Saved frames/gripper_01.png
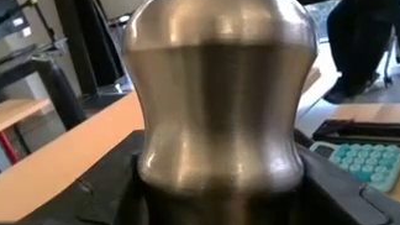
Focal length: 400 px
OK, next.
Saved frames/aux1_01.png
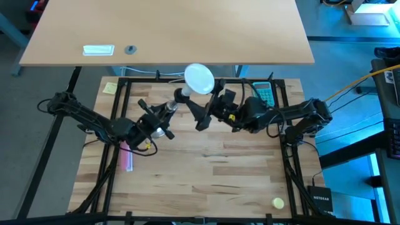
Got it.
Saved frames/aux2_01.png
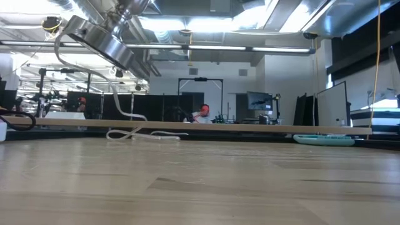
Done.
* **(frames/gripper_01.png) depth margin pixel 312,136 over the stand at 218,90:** 0.725 m
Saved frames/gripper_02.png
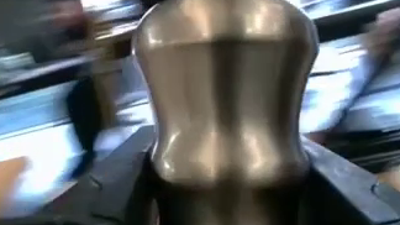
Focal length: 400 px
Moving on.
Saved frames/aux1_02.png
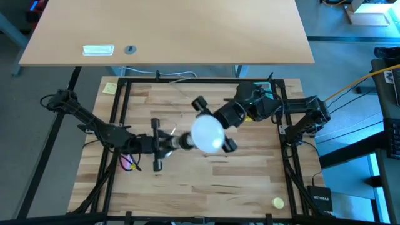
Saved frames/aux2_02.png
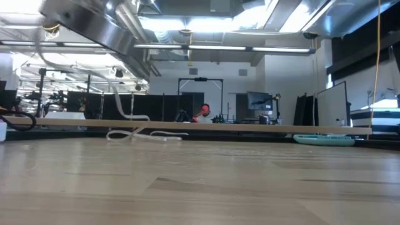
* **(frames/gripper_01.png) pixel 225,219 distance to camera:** 0.074 m
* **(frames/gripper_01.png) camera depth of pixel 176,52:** 0.071 m
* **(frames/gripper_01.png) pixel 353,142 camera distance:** 0.736 m
